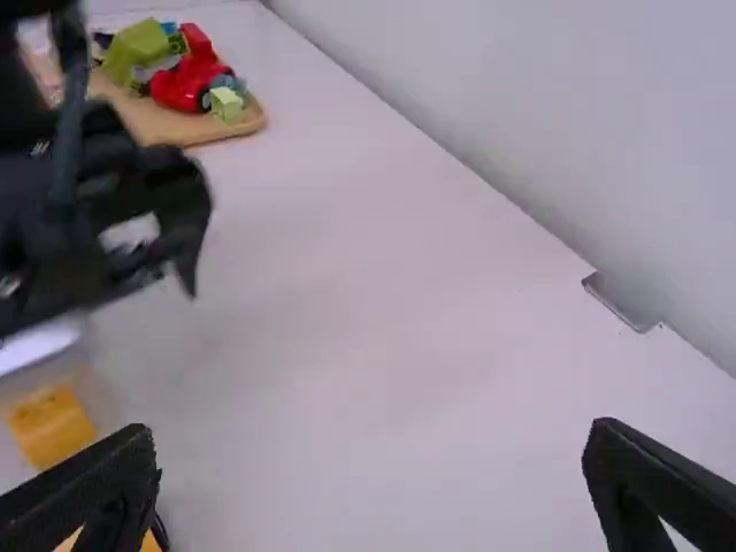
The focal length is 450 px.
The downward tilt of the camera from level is 47 deg.
